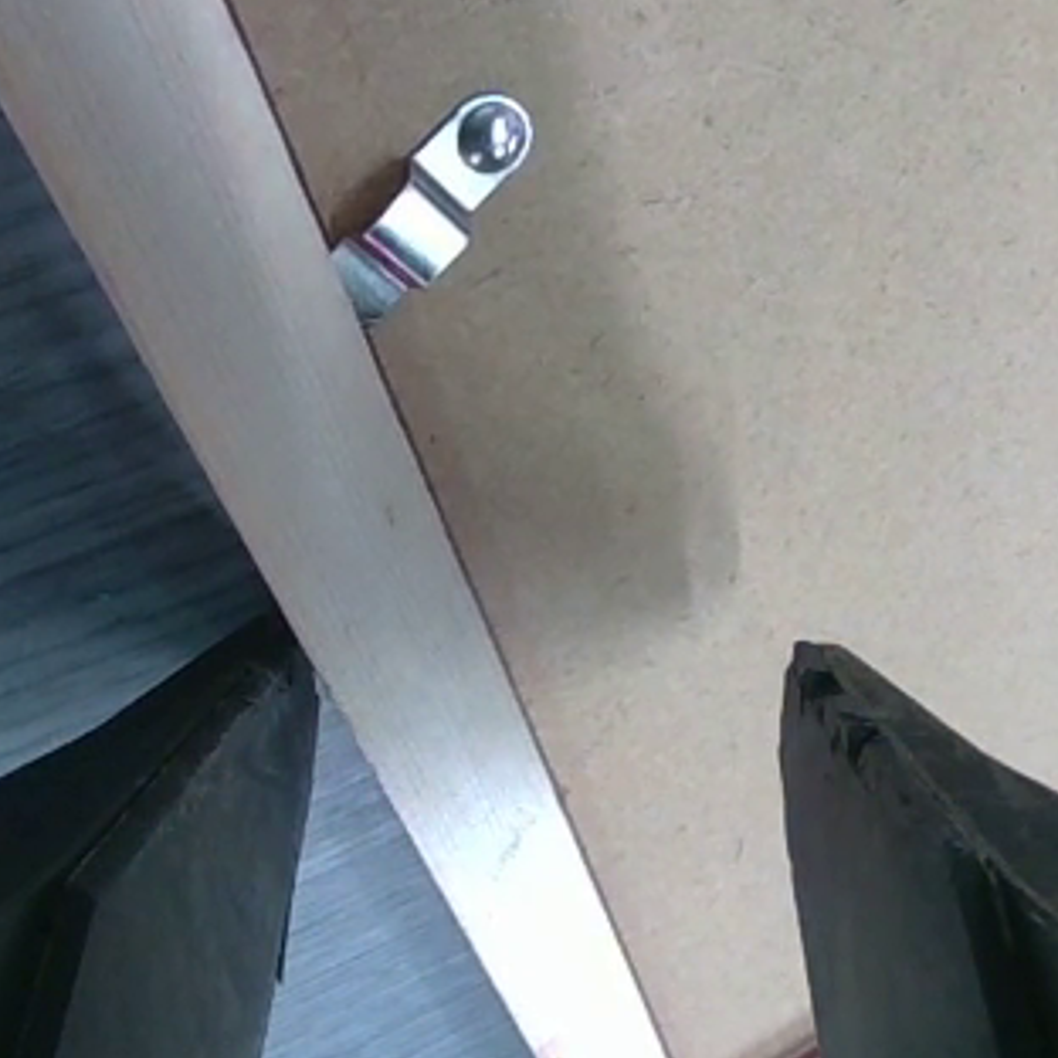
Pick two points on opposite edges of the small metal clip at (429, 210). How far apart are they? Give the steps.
Physical size ≈ 2.2 cm
Opposite edges: (354, 303), (517, 104)
Apparent size = √((517 − 354)² + (303 − 104)²) = 257 px
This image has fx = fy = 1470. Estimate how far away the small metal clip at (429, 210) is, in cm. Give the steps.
Depth = focal length × physical size ÷ apparent size = 1470 × 2.2 ÷ 257 = 12.6 cm
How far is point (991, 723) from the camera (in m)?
0.215
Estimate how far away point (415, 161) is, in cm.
12.2
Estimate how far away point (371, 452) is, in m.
0.131
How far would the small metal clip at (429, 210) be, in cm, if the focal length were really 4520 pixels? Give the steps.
Depth = focal length × physical size ÷ apparent size = 4520 × 2.2 ÷ 257 = 38.7 cm
